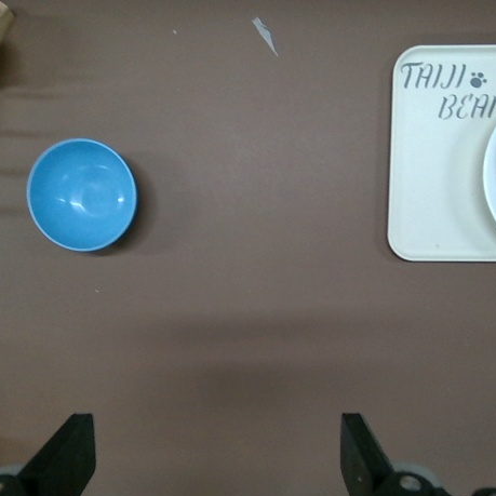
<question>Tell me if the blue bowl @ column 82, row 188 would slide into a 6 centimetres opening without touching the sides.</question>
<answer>No</answer>
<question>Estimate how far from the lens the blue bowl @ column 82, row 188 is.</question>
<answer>It's 55.2 centimetres away.</answer>
